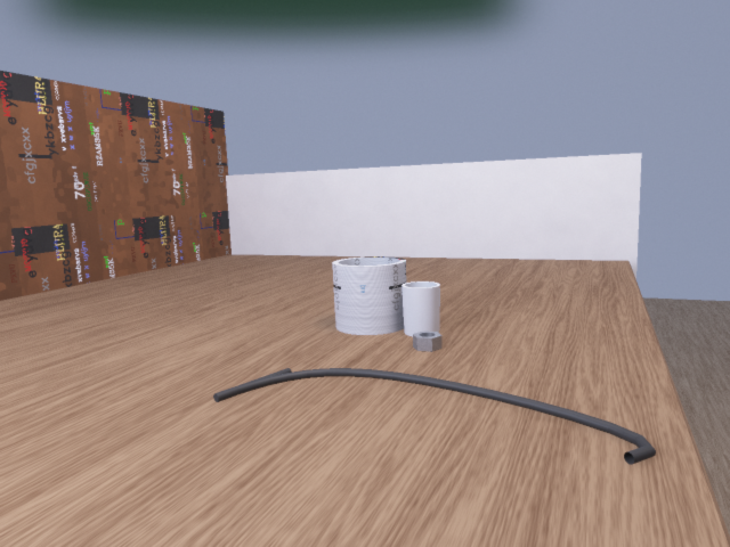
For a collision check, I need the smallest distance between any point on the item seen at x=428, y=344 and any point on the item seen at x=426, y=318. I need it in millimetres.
approx. 18 mm

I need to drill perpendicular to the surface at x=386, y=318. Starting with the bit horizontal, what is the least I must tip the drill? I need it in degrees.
approx. 1 degree

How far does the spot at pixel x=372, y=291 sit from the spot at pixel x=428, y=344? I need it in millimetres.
approx. 72 mm

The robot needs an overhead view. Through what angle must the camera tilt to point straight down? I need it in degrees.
approx. 81 degrees

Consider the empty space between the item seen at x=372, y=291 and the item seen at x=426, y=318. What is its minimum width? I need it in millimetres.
approx. 3 mm

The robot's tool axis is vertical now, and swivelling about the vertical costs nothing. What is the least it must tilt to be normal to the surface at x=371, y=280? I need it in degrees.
approx. 90 degrees

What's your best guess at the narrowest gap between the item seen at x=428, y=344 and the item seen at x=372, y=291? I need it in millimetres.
approx. 42 mm

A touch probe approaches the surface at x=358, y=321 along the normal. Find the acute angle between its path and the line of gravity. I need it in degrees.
approx. 89 degrees

